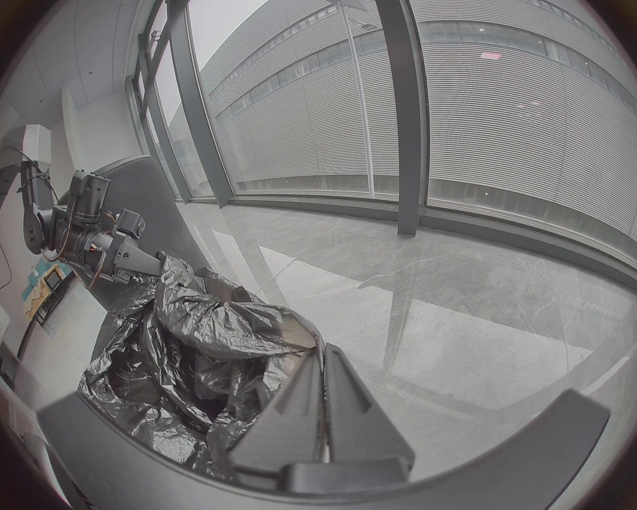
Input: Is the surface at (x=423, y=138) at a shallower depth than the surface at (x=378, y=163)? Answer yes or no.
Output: Yes.
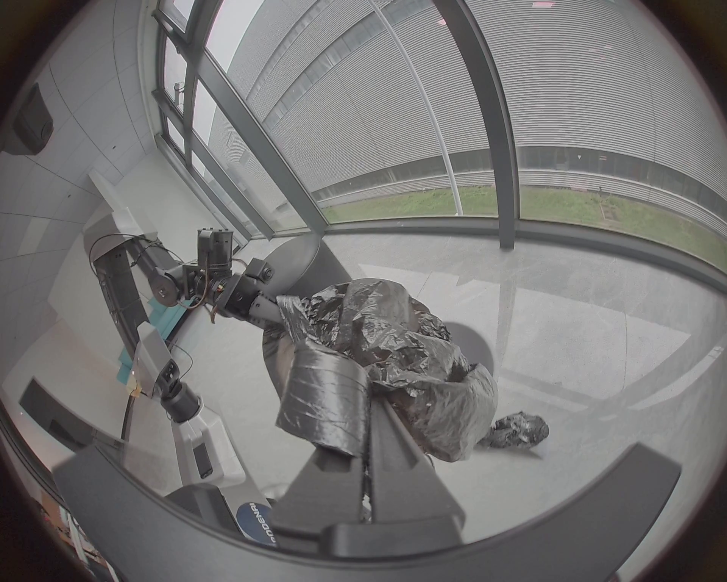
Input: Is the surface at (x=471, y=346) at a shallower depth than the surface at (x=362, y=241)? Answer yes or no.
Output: Yes.
